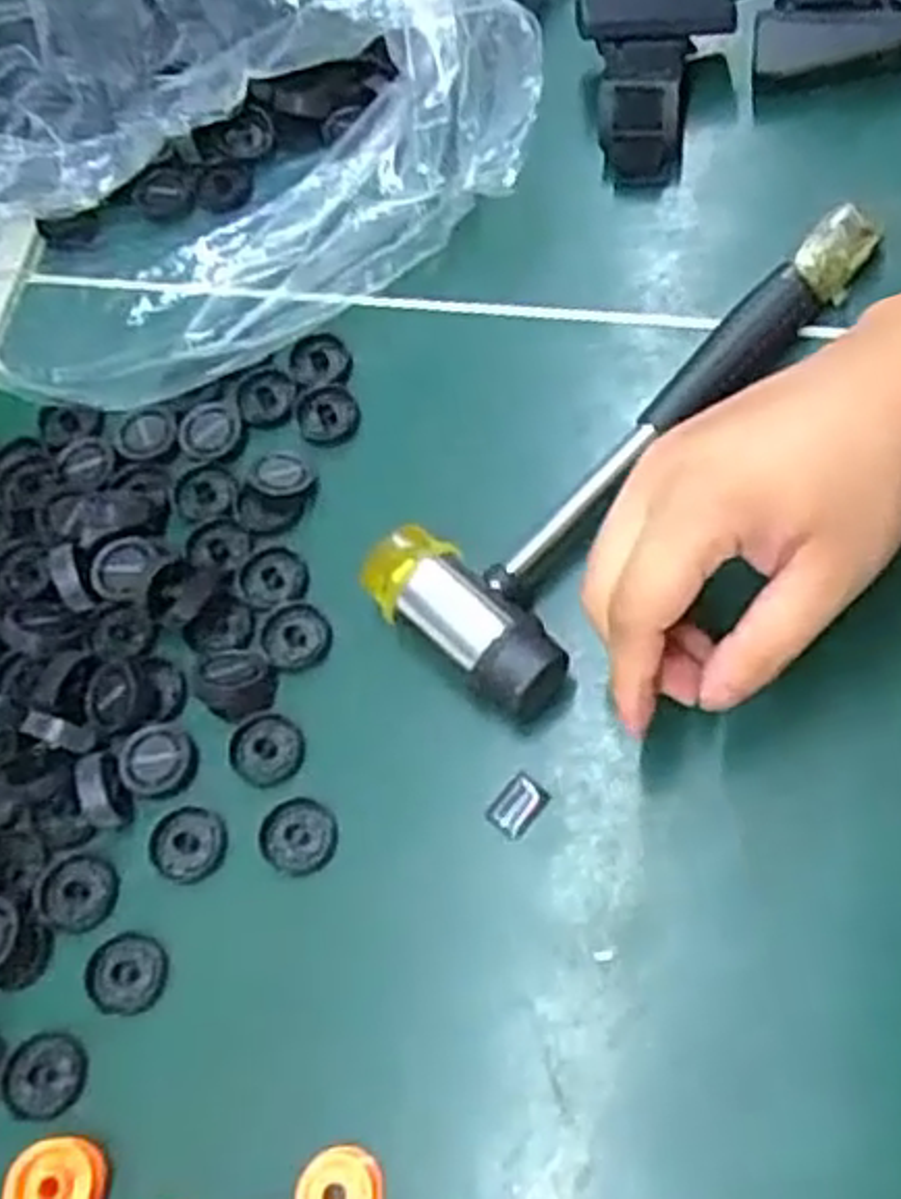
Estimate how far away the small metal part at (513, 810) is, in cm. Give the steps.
Edge pixels: (536, 782), (498, 831)
True size ≈ 2.2 cm
Size in the image = √((536 - 498)² + (831 - 782)²) = 62 px
Focal length ≈ 1220 px
Distance = focal length × true size / size in the image = 1220 × 2.2 / 62 = 43.3 cm
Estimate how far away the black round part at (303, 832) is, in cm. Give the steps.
Edge pixels: (298, 796), (298, 877)
True size ≈ 2.8 cm
Size in the image = 877 - 796 = 81 px
Distance = focal length × true size / size in the image = 1220 × 2.8 / 81 = 42.2 cm
